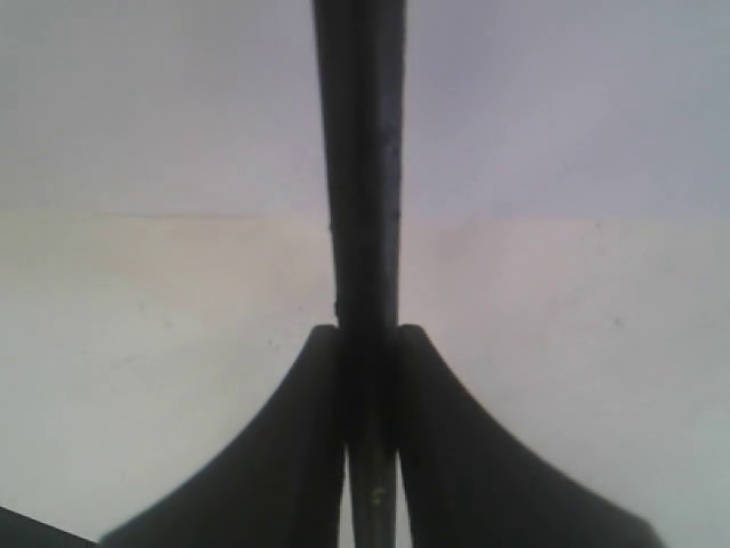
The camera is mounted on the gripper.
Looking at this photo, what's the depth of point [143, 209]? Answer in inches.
4.8

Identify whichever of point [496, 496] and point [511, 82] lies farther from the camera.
point [511, 82]

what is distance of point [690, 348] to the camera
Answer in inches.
6.4

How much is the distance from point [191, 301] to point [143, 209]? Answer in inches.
1.1

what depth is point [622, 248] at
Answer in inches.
5.3

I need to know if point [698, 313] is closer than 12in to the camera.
yep

